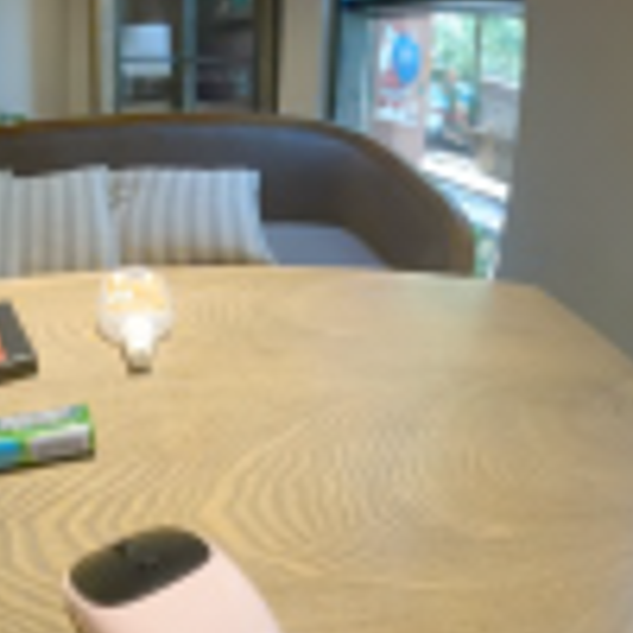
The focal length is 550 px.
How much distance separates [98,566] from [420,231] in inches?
44.33

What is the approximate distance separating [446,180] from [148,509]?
5.739 feet

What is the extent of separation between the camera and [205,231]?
1146 mm

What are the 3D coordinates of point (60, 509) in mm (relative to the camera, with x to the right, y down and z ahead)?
(-126, 93, 241)

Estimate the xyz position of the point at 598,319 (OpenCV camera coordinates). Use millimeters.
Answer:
(604, -29, 1069)

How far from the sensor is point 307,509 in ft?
0.89

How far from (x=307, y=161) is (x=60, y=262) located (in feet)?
2.31

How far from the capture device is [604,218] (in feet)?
3.41

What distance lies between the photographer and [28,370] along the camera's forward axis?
1.124 feet

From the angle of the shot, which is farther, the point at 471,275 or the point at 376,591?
the point at 471,275

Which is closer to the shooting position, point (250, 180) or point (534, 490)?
point (534, 490)

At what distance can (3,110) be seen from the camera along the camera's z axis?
228.4 centimetres

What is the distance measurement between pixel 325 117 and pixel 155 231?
1346 mm

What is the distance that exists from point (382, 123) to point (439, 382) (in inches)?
75.24

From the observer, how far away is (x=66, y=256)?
104.1 cm

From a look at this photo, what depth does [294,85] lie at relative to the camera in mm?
2384

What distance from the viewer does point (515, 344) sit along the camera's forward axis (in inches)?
20.35

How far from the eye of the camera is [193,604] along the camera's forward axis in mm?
174

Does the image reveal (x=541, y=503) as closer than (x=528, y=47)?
Yes

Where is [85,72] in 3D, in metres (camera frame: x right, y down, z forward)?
(-1.049, -1.293, 2.430)

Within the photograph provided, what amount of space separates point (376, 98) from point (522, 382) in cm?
194.6

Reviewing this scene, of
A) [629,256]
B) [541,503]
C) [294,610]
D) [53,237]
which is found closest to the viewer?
[294,610]

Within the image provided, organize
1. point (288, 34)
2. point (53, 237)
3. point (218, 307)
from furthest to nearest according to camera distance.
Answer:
point (288, 34) → point (53, 237) → point (218, 307)
